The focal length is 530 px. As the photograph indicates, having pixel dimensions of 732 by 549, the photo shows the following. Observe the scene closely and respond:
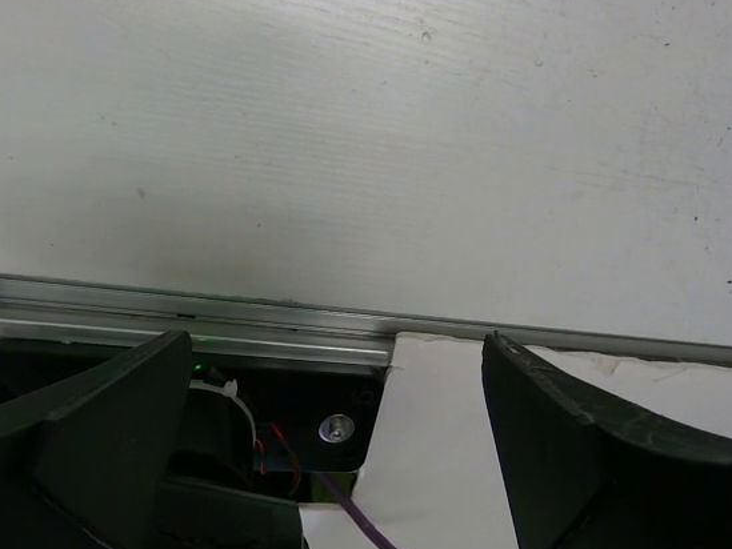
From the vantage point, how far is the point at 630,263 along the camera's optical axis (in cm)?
29.5

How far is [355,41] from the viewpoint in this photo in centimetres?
22.2

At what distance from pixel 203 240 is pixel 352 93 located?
0.095m

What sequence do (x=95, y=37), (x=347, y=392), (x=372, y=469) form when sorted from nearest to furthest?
(x=95, y=37) → (x=347, y=392) → (x=372, y=469)

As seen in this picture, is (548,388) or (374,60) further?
(374,60)

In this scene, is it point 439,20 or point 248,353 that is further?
point 248,353

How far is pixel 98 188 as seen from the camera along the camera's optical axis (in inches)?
8.87

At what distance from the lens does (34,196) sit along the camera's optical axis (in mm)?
222

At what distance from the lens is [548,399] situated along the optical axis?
0.323ft

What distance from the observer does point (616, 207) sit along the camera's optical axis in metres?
0.278

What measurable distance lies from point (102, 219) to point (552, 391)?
0.208m

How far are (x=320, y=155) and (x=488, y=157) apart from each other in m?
0.081

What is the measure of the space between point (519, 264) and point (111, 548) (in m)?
0.232

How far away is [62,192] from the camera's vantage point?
8.79 inches

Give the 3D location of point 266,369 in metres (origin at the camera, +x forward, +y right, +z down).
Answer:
(0.272, -0.052, 0.050)

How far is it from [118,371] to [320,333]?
0.175m

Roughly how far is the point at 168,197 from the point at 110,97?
0.046m

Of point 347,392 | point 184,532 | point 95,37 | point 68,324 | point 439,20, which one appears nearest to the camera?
point 184,532

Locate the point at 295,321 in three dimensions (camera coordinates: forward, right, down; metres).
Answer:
(0.272, -0.037, 0.025)

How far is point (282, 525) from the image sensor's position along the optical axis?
0.172 metres

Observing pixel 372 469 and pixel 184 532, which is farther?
pixel 372 469

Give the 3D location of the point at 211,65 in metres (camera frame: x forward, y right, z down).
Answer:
(0.215, -0.064, -0.086)

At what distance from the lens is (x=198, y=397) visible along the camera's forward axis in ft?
0.801
